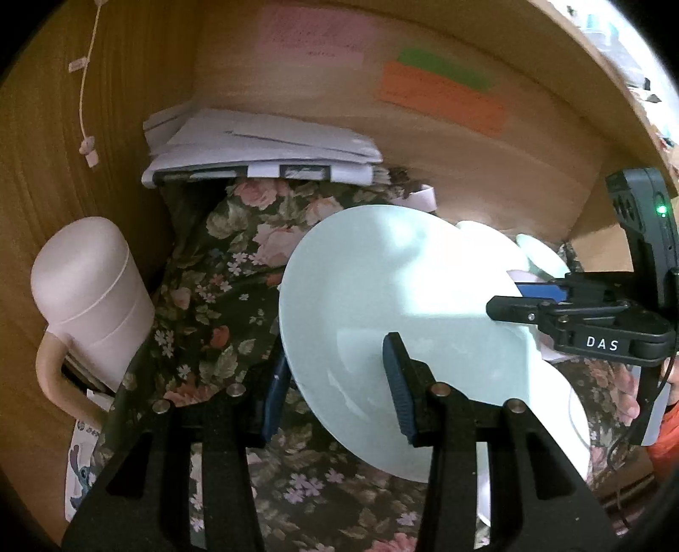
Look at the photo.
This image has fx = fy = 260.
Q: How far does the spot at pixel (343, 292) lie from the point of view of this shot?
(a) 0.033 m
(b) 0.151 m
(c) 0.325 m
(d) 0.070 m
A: (b) 0.151 m
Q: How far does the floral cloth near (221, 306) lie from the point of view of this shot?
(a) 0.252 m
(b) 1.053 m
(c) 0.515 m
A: (a) 0.252 m
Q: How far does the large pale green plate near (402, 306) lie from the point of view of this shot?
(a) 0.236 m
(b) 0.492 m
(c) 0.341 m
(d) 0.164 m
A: (d) 0.164 m
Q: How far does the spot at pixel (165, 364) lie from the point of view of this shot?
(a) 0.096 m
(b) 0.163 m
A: (b) 0.163 m
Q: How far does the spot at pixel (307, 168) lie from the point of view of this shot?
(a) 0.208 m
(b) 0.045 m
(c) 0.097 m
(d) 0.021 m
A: (a) 0.208 m
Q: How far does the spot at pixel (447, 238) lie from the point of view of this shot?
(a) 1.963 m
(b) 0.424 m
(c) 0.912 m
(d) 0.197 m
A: (d) 0.197 m
